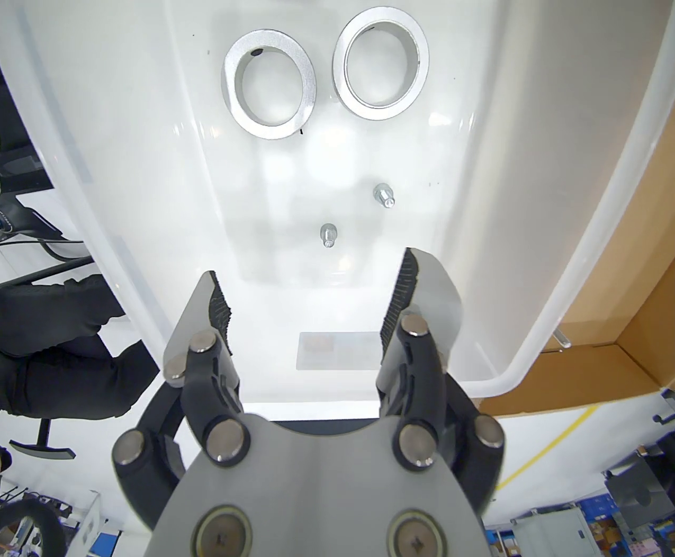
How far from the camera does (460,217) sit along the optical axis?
18.7cm

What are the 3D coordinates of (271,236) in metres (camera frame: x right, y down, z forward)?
(-0.053, -0.031, 0.193)

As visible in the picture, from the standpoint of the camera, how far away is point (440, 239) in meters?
0.200

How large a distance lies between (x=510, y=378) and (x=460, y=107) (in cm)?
16.0

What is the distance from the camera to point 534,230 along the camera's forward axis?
0.122 metres

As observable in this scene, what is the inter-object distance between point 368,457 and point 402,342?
3.6 centimetres

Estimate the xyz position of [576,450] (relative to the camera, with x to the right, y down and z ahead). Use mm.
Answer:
(2391, 1727, 2444)

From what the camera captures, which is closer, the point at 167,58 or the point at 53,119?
the point at 53,119

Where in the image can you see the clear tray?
[581, 252]

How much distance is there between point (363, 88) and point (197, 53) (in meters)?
0.092

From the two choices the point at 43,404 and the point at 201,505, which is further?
the point at 43,404

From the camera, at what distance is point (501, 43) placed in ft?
0.413

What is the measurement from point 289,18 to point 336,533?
19.6 cm

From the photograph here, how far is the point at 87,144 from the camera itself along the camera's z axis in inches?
3.23

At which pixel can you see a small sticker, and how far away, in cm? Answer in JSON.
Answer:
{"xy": [337, 350], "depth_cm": 17.1}

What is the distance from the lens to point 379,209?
183mm

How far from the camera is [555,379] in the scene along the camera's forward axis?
25.8 cm

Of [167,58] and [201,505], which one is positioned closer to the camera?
[201,505]

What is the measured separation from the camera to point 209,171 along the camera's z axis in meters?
0.161
